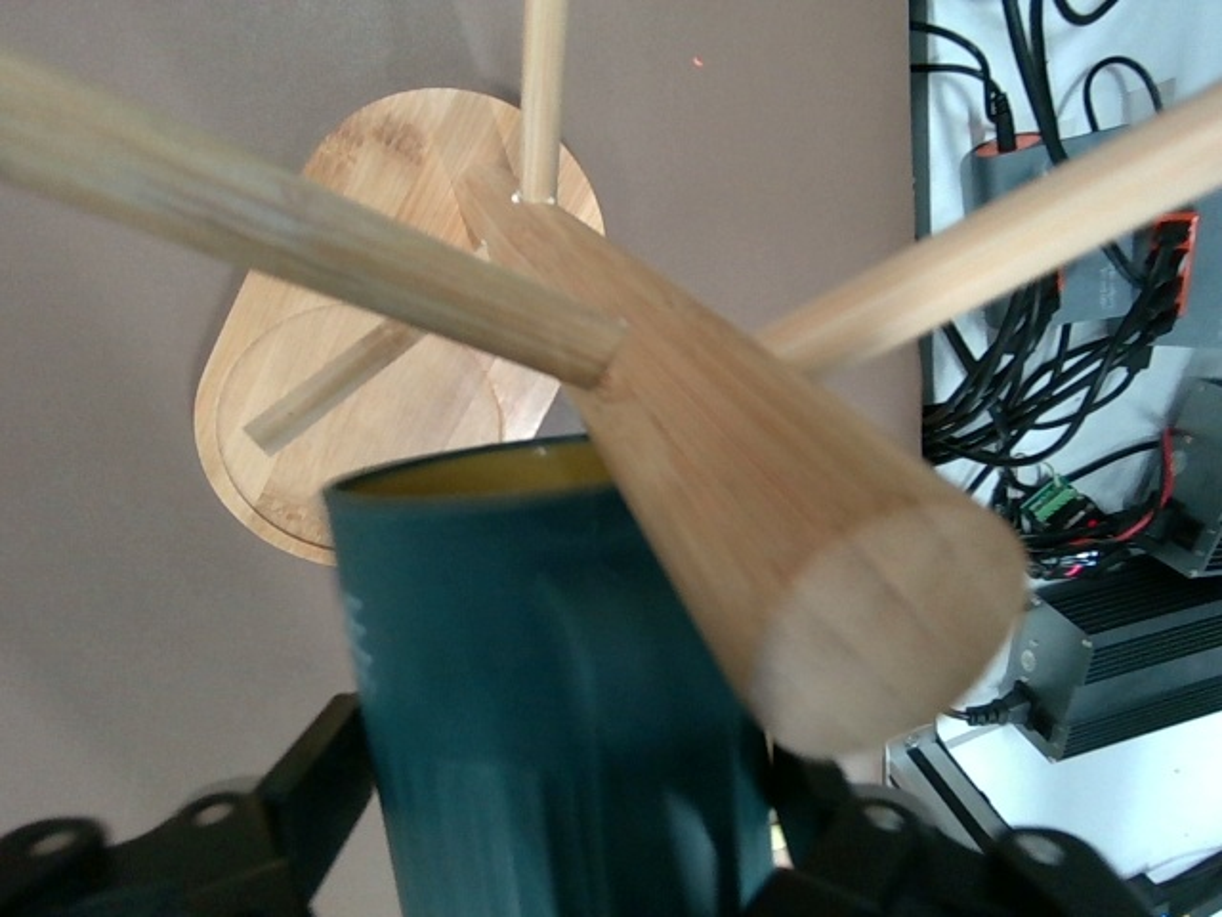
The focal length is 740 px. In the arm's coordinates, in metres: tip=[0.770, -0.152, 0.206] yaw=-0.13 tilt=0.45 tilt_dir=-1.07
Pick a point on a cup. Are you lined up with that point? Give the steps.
Cup: pixel (569, 759)
Where the gripper would land: (472, 424)
Error right in the picture ~ -0.009 m, after correcting for the viewing angle (in raw pixels, the point is right of the landing spot)
Error up in the picture ~ 0.045 m, after correcting for the viewing angle (in raw pixels, the point is below the landing spot)
Picture right, in the arm's axes = (cos(yaw), sin(yaw)) = (cos(-0.13), sin(-0.13)) = (0.992, -0.130)
Picture up, in the arm's axes = (-sin(yaw), cos(yaw)) = (0.130, 0.992)
Move = error right * picture right + error up * picture up = -0.009 * (0.992, -0.130) + 0.045 * (0.130, 0.992) = (-0.003, 0.046) m
Goal = tip + move = (0.770, -0.152) + (-0.003, 0.046) = (0.767, -0.106) m
Length of the move = sqrt((-0.003)**2 + 0.046**2) = 0.046 m
Lined up (within 0.02 m)? 0.046 >= 0.02, so no
